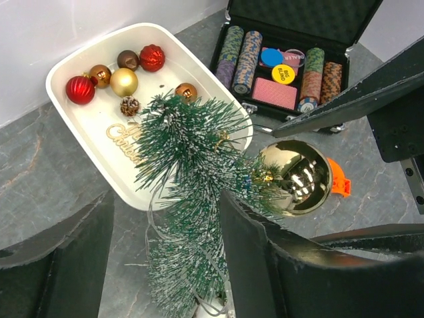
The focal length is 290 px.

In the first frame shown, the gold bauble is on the left.
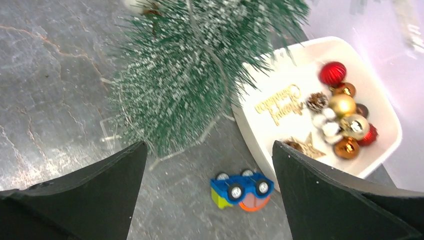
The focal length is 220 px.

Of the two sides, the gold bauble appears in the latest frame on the right.
